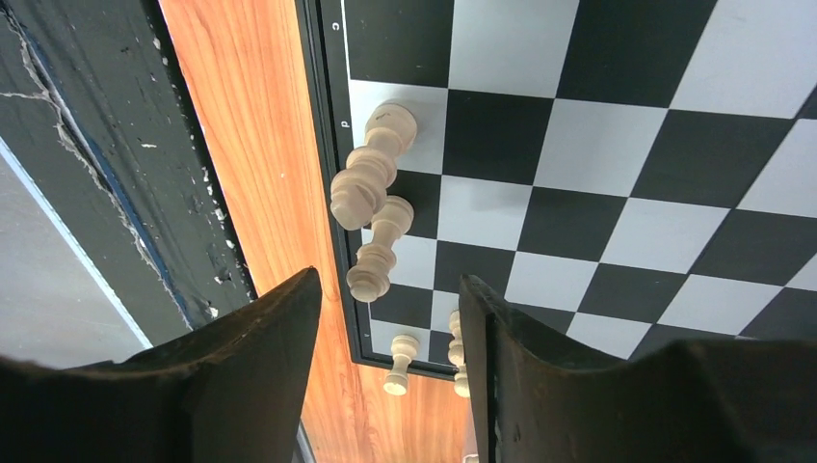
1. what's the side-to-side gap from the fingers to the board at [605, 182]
Roughly 8.1 centimetres to the right for the board at [605, 182].
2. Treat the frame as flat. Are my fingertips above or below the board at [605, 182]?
In the frame, the fingertips are below the board at [605, 182].
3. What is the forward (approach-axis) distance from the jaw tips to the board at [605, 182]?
3.0 centimetres or so.
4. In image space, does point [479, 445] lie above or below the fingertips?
Point [479, 445] appears below the fingertips in the shot.
